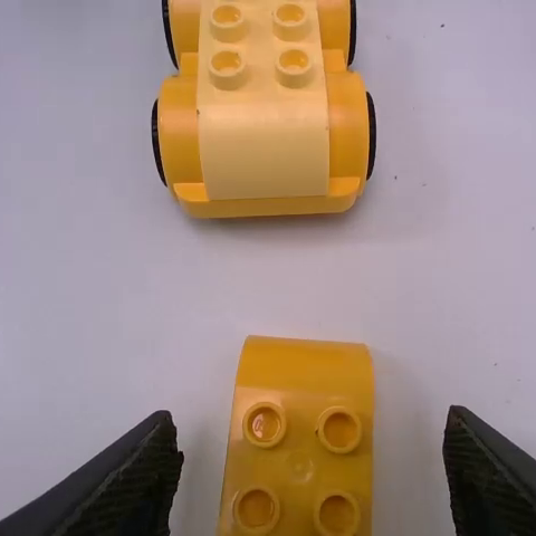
1. How far left/right, up/down and in/out from the fingertips is the curved yellow four-stud brick? No need to be exact. Spell it out.
two millimetres to the left; four millimetres down; five millimetres back
